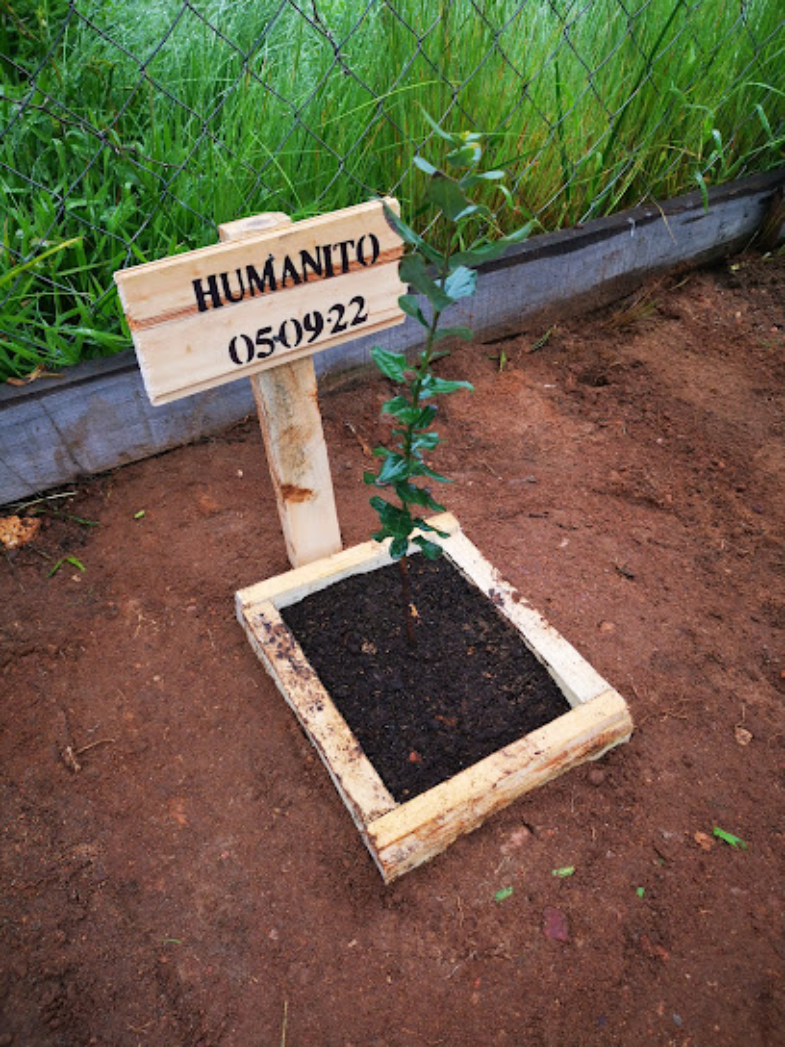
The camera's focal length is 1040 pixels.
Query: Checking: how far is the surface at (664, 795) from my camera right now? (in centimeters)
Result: 109.5 cm.
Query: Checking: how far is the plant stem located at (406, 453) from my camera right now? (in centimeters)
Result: 99.9 cm.
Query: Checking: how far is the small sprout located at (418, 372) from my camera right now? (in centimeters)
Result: 96.1 cm.
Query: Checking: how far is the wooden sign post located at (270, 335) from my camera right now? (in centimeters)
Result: 100.2 cm.
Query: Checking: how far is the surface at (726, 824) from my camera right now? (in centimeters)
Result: 107.4 cm.
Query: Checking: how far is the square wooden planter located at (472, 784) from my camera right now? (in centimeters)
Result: 102.7 cm.
